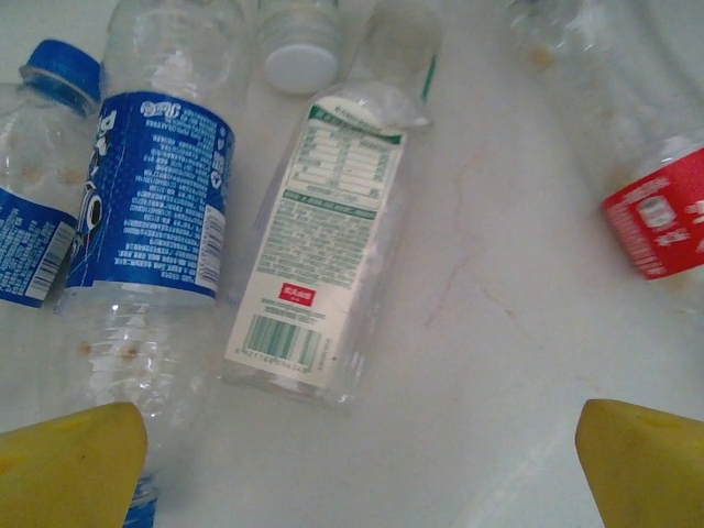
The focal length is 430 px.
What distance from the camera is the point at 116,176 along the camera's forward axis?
16.1cm

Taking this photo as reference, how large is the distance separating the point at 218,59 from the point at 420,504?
21.8 centimetres

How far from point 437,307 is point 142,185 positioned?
14.4 centimetres

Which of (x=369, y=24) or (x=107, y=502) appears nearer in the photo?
(x=107, y=502)

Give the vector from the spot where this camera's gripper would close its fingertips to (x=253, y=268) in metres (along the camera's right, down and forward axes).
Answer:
(-0.038, -0.033, 0.065)

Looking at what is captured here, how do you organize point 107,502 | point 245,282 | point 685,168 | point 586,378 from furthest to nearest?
point 586,378 > point 685,168 > point 245,282 > point 107,502

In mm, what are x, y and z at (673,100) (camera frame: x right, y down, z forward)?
(144, -73, 192)

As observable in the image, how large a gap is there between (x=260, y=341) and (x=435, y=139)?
0.15 metres

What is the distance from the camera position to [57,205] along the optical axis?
0.18 metres

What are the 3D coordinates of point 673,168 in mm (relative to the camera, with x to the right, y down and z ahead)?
(141, -41, 188)

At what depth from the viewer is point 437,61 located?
9.92 inches

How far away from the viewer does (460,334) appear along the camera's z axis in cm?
21.6

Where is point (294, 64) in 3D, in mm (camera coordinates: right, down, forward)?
(-28, -97, 209)

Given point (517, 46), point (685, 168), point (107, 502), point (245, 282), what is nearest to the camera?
point (107, 502)

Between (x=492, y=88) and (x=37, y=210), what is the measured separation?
236mm

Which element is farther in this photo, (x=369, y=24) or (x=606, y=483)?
(x=369, y=24)

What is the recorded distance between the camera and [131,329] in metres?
0.16

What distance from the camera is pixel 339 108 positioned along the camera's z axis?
179 millimetres

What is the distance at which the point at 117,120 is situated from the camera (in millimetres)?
169

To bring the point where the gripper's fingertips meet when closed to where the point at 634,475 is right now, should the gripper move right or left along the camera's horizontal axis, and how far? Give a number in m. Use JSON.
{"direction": "right", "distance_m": 0.049}

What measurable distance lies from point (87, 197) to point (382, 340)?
14.1cm

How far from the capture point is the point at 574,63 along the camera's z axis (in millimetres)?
209

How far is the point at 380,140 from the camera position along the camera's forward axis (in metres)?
0.17

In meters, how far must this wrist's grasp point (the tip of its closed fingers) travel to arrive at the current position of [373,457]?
0.12

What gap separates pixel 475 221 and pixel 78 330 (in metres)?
0.19

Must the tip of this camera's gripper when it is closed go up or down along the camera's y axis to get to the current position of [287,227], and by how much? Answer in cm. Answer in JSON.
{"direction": "up", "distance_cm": 4.8}
